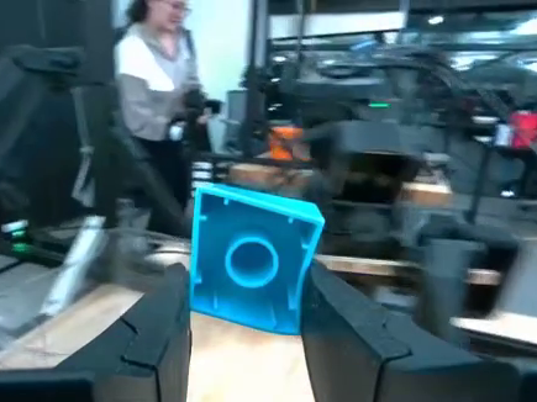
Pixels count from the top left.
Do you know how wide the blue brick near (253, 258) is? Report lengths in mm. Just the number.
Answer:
29
